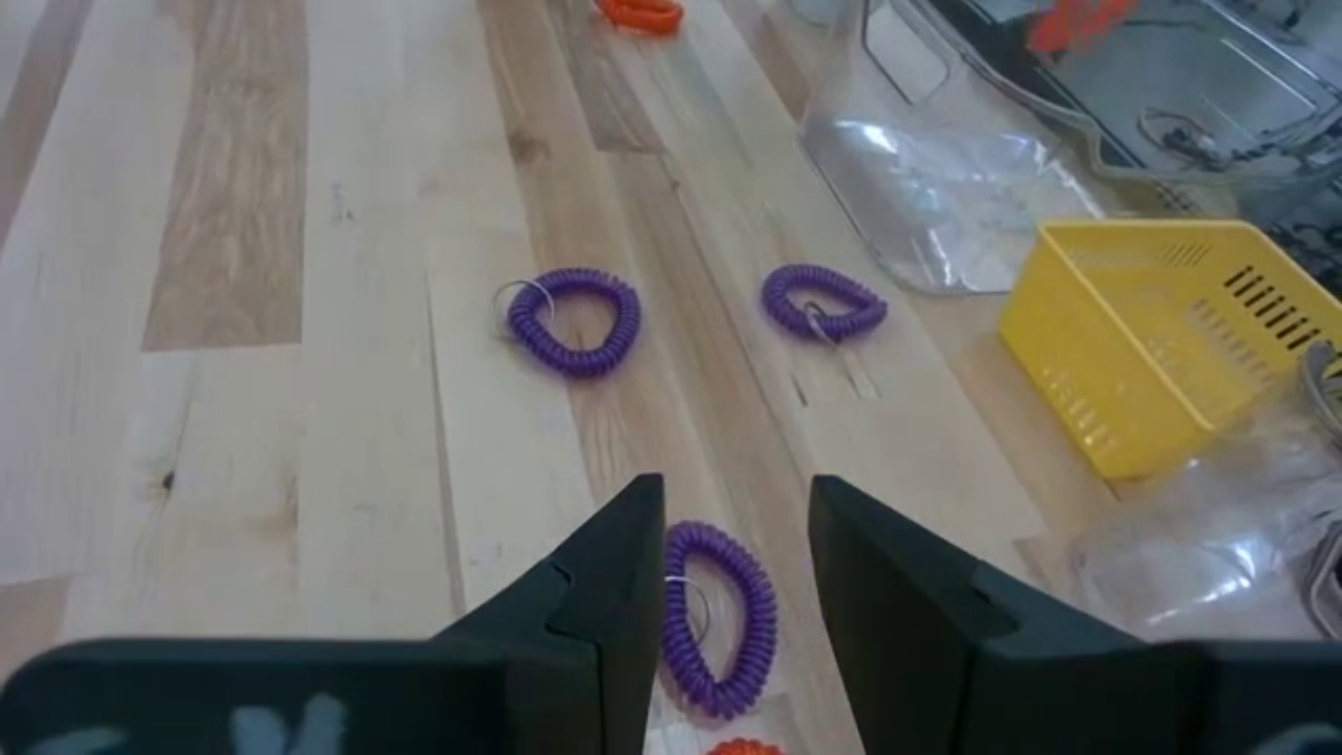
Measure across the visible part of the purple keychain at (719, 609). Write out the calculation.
True size ≈ 5.3 cm
Edge pixels: (715, 715), (723, 533)
Size in pixels = √((723 - 715)² + (715 - 533)²) = 182 px
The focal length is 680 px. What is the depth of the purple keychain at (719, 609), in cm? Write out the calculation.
Distance from the camera = focal length × true size / size in pixels = 680 × 5.3 / 182 = 19.8 cm
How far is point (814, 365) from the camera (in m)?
0.282
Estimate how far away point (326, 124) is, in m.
0.299
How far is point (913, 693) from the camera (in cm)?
7.0
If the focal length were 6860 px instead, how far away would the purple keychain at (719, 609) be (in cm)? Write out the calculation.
Distance from the camera = focal length × true size / size in pixels = 6860 × 5.3 / 182 = 199.8 cm
